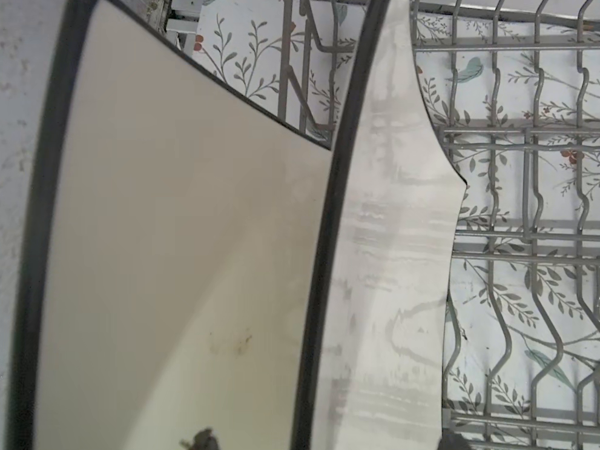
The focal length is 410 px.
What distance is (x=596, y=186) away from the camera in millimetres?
264

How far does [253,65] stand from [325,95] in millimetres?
63

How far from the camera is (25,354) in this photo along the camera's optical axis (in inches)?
3.36

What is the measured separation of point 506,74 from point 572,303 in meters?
0.16

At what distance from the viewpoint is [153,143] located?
109 millimetres

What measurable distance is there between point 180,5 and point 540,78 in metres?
0.30

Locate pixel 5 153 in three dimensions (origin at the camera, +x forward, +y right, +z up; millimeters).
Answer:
(289, -193, 44)

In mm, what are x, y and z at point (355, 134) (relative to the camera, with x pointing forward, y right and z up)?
(82, 11, 17)

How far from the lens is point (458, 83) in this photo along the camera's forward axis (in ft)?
0.95

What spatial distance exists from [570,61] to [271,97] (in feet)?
0.72

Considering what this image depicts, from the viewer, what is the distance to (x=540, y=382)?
259 mm

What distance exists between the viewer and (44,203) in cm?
8.6

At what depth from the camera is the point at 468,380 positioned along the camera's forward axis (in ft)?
0.88

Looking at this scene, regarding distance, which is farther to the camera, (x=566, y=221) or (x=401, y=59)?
(x=566, y=221)

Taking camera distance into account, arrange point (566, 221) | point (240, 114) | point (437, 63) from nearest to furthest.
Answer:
1. point (240, 114)
2. point (566, 221)
3. point (437, 63)

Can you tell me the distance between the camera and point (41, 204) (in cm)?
8.6

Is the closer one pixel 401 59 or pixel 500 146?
pixel 401 59

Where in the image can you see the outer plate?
[164, 244]
